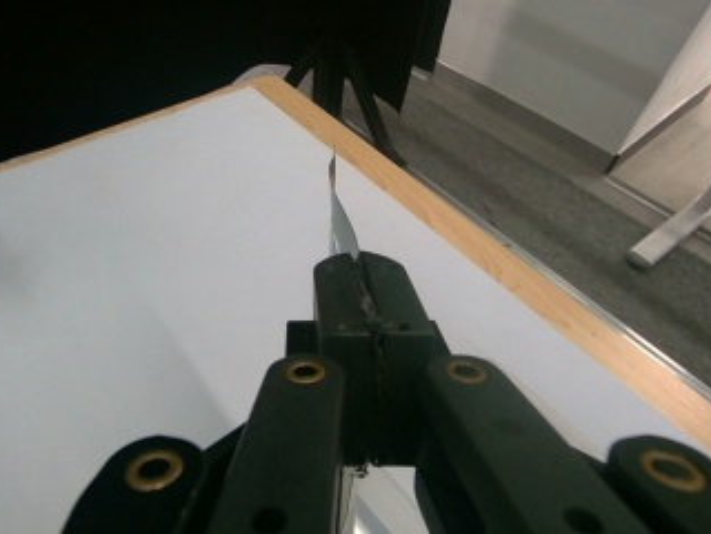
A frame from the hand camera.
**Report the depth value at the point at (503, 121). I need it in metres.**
1.779 m

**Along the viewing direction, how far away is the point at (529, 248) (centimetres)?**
138.9 cm

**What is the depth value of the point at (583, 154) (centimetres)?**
165.2 cm

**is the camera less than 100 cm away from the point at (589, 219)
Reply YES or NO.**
NO

